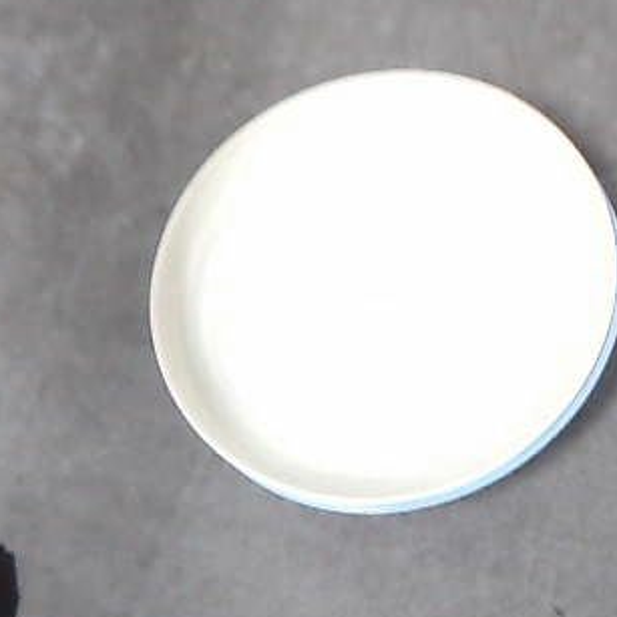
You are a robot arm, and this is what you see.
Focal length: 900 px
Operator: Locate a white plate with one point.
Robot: (390, 288)
